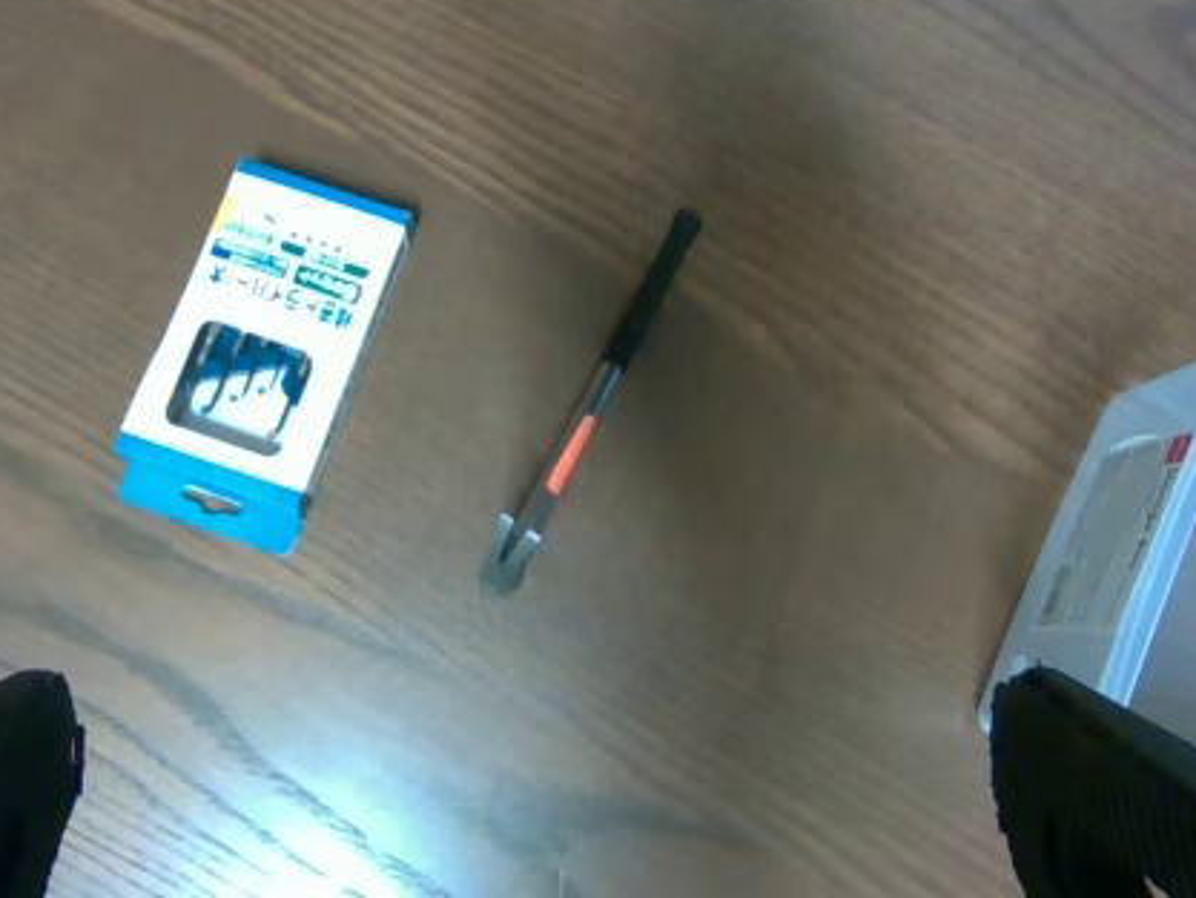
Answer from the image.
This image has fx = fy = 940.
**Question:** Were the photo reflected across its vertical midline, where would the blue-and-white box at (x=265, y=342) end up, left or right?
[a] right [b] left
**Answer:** a

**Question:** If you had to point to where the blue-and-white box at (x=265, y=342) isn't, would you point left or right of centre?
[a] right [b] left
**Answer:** a

